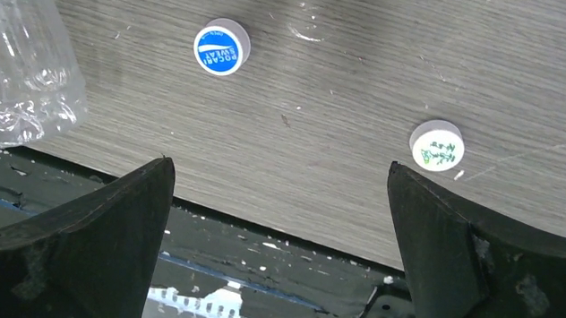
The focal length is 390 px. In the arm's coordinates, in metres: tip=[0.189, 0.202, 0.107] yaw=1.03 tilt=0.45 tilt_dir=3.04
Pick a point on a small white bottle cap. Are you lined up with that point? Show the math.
Small white bottle cap: pixel (221, 39)
Spot straight below the gripper: (313, 81)
Offset right in the image ≈ -0.050 m
Offset up in the image ≈ 0.027 m
Image right, in the arm's axes = (cos(yaw), sin(yaw)) = (cos(1.03), sin(1.03)) = (0.515, 0.857)
Image up, in the arm's axes = (-sin(yaw), cos(yaw)) = (-0.857, 0.515)
Move = offset right × image right + offset up × image up = -0.050 × (0.515, 0.857) + 0.027 × (-0.857, 0.515) = (-0.049, -0.029) m
Target = tip + move = (0.189, 0.202) + (-0.049, -0.029) = (0.140, 0.173) m
Length of the move = √((-0.049)² + (-0.029)²) = 0.057 m
Lined up (within 0.02 m)? 0.057 ≥ 0.02, so no
